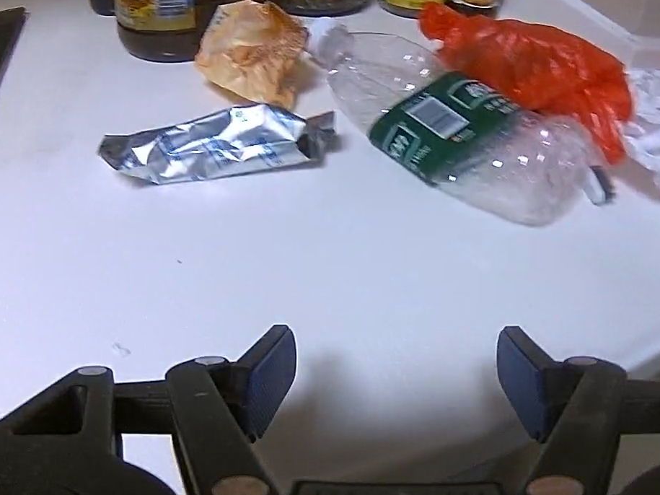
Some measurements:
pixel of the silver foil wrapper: (211, 146)
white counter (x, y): (211, 269)
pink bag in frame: no
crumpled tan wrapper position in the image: (251, 53)
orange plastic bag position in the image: (536, 67)
